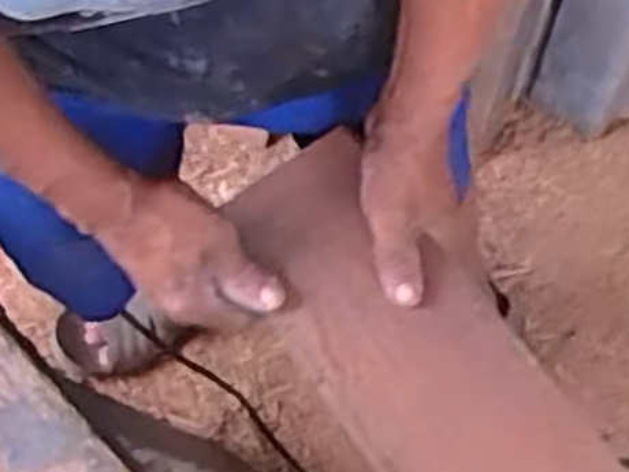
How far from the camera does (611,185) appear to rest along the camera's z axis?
1.368 m

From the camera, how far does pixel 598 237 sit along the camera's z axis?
1356mm

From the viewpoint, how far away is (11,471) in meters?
0.760

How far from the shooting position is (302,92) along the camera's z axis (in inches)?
29.24

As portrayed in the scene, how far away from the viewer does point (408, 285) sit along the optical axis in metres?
0.700

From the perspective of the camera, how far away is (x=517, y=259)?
135.1cm

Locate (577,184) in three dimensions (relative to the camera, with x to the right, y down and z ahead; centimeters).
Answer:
(33.7, -6.7, 136.7)

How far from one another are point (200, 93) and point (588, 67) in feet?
2.400

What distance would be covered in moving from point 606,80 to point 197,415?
2.096 feet

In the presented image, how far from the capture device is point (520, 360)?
26.83 inches

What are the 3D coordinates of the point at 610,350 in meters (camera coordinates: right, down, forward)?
(0.365, 0.142, 1.309)

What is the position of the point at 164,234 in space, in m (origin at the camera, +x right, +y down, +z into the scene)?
(-0.092, -0.001, 0.688)

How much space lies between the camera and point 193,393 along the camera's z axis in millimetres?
1294

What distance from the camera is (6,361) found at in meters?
0.786

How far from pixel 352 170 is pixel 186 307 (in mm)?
147

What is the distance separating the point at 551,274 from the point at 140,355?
20.16 inches
